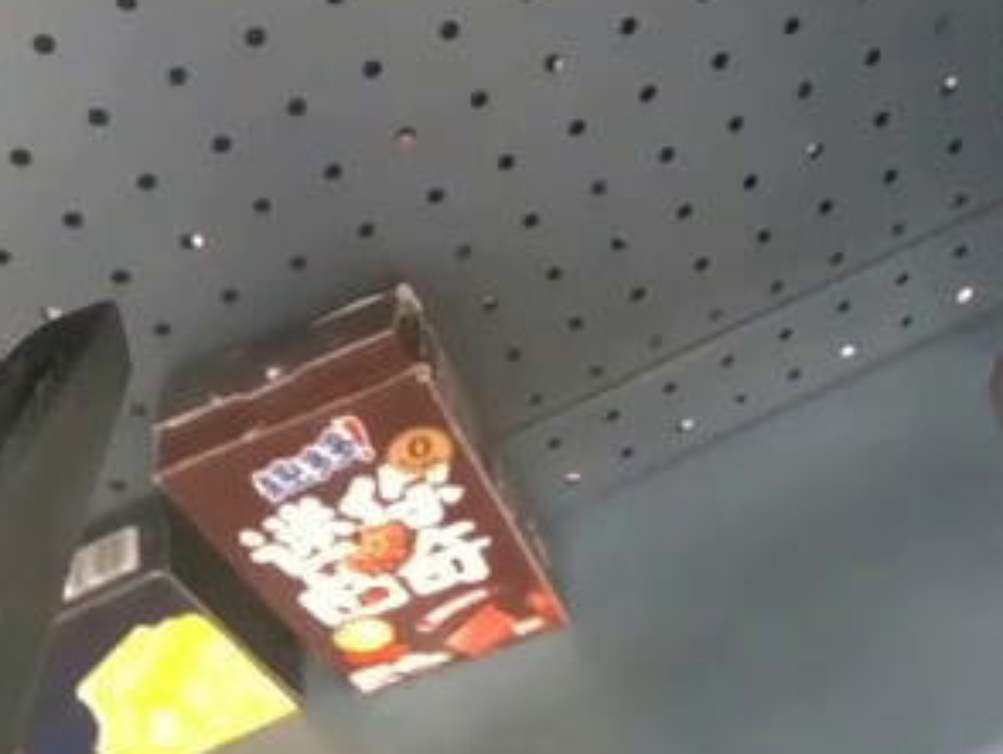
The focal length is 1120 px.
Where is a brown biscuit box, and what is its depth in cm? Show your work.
Position in the image: (329, 482)
Edges: (237, 565), (475, 446)
Apparent span = sqrt((475 - 237)**2 + (565 - 446)**2) = 266 px
Real span ~ 9.3 cm
Depth = focal length * real span / apparent span = 1120 * 9.3 / 266 = 39.2 cm
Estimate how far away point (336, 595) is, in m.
0.402
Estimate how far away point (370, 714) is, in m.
0.441
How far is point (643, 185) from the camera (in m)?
0.379
